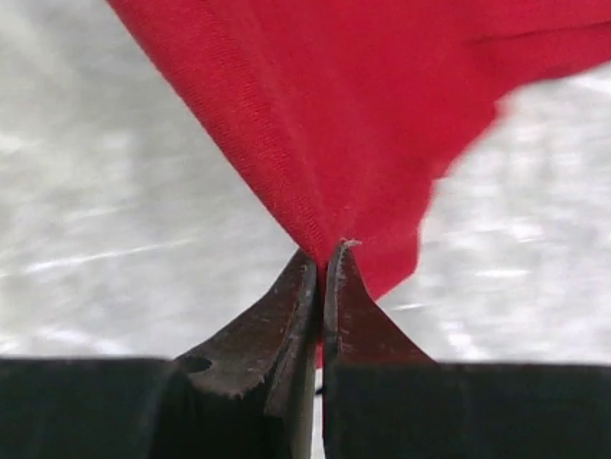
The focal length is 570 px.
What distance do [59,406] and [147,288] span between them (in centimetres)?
27.8

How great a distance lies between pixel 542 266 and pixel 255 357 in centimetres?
30.4

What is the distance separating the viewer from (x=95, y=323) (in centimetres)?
30.5

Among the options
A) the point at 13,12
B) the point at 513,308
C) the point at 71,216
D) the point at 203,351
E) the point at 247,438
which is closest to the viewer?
the point at 247,438

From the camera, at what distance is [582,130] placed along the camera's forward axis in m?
0.32

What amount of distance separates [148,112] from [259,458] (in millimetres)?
243

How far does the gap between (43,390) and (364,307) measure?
0.07 metres

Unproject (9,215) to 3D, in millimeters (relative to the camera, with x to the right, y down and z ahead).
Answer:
(-142, -7, 280)

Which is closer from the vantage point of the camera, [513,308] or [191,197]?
[191,197]

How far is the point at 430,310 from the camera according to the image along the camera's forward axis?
33.8cm

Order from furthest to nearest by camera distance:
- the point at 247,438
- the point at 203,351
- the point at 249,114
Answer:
the point at 249,114 → the point at 203,351 → the point at 247,438

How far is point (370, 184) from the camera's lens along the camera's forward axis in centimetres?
28.4

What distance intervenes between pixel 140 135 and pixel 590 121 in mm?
251

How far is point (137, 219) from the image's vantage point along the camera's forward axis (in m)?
0.29

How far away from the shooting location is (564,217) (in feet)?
1.10

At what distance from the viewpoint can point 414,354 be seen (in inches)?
3.20

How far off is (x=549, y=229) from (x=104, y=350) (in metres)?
0.26

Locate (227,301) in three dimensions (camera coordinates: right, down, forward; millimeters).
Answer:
(-42, 38, 313)

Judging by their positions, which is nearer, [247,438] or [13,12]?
[247,438]

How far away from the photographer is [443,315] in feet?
1.12

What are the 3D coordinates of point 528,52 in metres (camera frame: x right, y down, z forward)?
(0.120, -0.095, 0.292)

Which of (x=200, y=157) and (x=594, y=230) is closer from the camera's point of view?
(x=200, y=157)

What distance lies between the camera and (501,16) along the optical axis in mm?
282
